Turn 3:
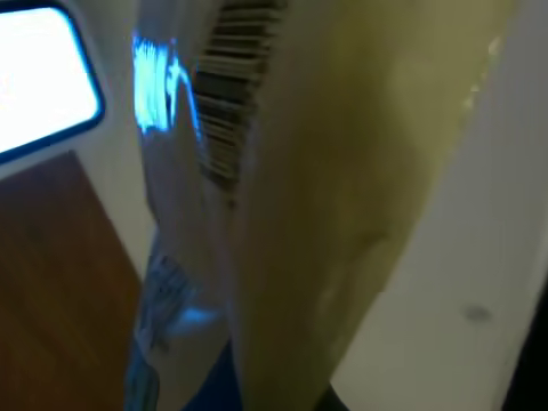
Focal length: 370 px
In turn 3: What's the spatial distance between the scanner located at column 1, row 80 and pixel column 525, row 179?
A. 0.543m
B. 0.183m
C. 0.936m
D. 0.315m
D.
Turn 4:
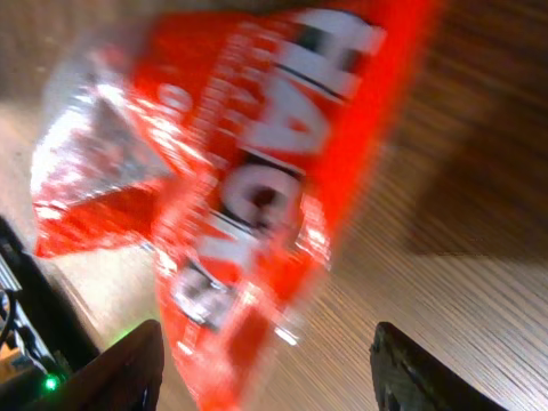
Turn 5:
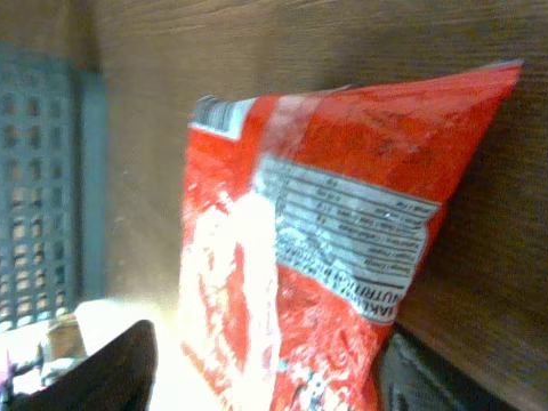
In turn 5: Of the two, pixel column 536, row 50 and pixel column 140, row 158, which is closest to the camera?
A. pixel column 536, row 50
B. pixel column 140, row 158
A.
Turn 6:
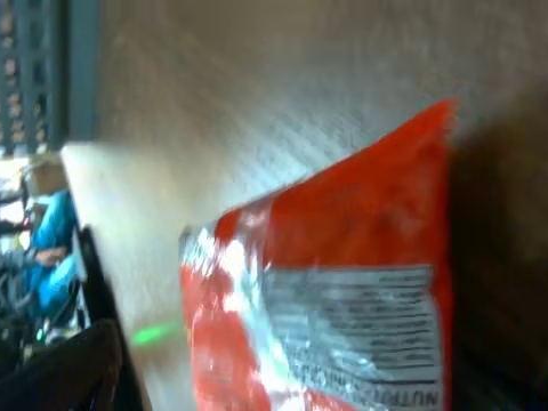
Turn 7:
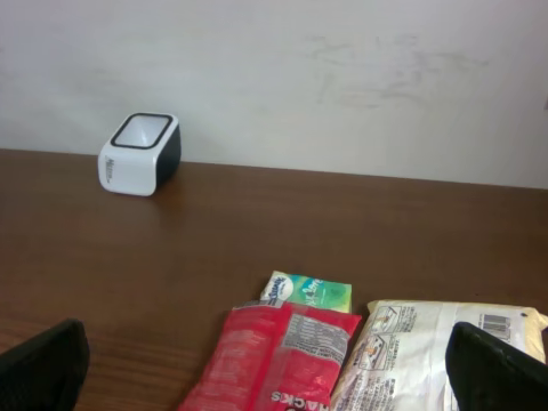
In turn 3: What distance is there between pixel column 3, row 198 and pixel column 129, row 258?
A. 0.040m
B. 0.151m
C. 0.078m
B.
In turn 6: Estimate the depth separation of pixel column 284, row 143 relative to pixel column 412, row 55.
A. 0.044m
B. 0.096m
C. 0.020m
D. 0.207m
A.
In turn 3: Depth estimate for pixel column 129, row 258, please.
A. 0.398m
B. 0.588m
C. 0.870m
A.
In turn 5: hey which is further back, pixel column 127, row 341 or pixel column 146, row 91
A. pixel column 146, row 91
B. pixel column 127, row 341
A.
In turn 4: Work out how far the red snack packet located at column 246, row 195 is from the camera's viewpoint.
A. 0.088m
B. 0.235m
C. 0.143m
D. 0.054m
A.
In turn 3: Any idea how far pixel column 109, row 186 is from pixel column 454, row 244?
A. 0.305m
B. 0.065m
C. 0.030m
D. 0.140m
A.
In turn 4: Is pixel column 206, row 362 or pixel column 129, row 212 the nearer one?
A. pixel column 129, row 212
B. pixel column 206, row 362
B.
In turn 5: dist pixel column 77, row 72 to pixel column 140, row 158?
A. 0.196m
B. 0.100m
A.
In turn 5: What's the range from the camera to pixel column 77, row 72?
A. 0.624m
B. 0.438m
B.
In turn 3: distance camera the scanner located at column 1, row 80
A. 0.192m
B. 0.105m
A.
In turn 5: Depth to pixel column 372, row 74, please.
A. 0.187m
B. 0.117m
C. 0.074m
B.
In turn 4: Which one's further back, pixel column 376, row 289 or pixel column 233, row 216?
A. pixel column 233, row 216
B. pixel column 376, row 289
B.
